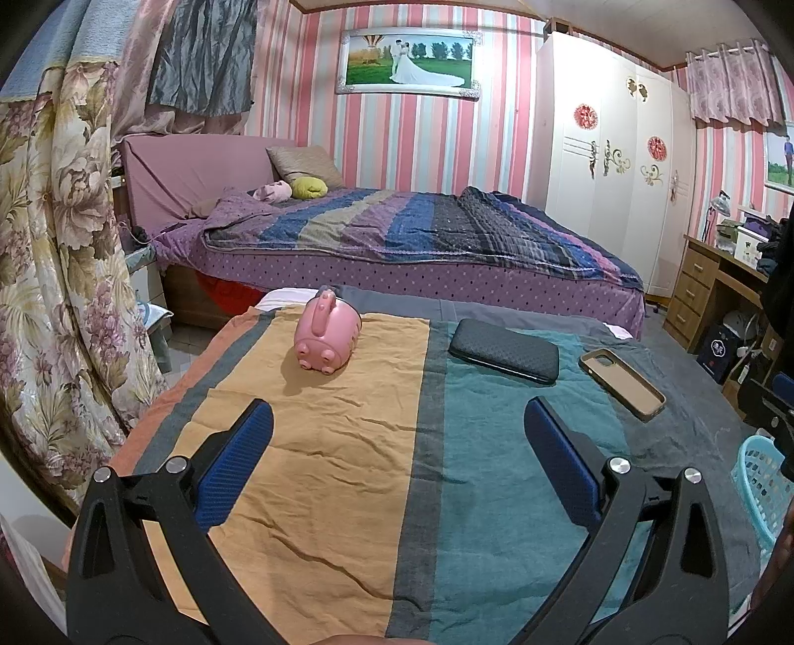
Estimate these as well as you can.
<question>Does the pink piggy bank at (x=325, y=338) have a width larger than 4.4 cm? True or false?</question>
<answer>True.</answer>
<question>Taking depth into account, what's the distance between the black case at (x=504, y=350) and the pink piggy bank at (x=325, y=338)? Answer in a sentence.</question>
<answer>It's about 22.9 cm.</answer>
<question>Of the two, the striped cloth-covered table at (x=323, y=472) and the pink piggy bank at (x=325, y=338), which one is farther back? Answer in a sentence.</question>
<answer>I think the pink piggy bank.</answer>
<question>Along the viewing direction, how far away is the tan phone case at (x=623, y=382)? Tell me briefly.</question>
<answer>Close to 34.3 cm.</answer>
